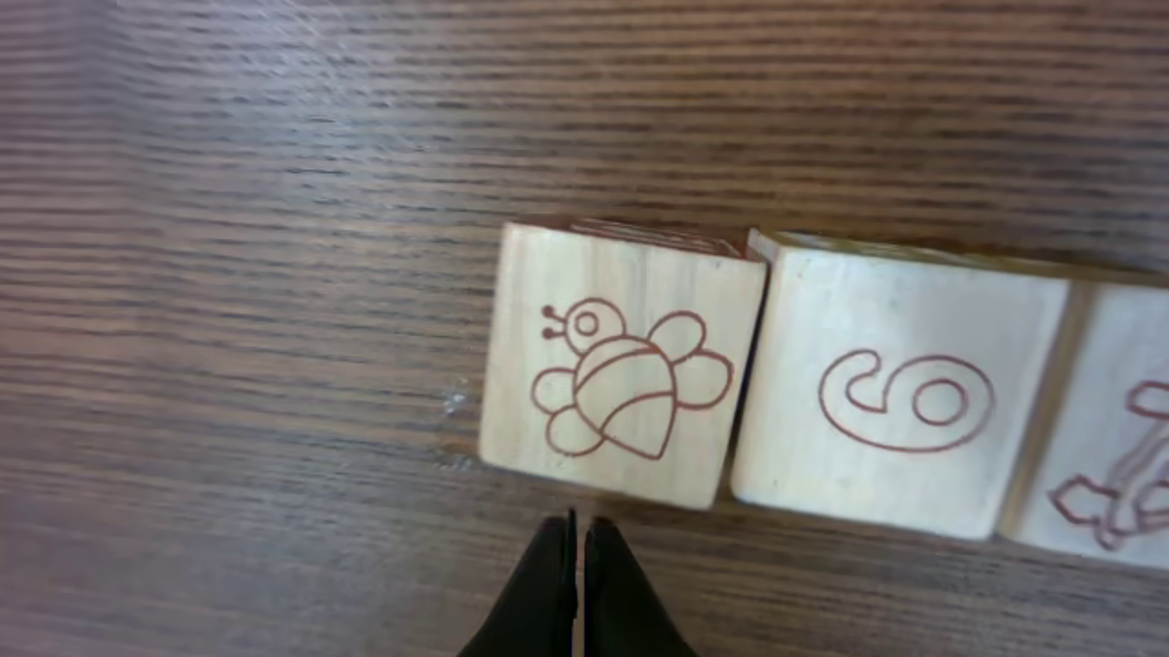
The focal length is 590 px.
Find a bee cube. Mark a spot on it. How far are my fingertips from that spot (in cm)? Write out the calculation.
Where the fingertips would meet: at (577, 544), depth: about 9.5 cm
Bee cube: at (621, 365), depth: about 6.8 cm
Ahead = object depth - fingertip depth = 6.8 - 9.5 = -2.7 cm
Right of the fingertips: about 0.5 cm
Down from the fingertips: about -3.0 cm
Distance = sqrt(ahead^2 + right^2 + down^2) = sqrt((-2.7)^2 + 0.5^2 + (-3.0)^2) = 4.1 cm
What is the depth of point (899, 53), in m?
0.08
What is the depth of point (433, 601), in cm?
11.7
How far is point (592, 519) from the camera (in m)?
0.11
